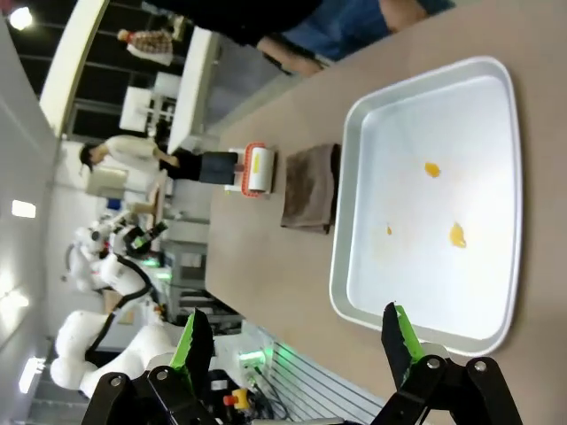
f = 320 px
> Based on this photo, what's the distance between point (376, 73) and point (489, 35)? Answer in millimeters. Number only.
260
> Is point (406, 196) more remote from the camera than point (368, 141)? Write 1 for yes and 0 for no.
0
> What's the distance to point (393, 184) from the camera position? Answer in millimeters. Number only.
498
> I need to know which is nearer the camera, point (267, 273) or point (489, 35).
point (489, 35)
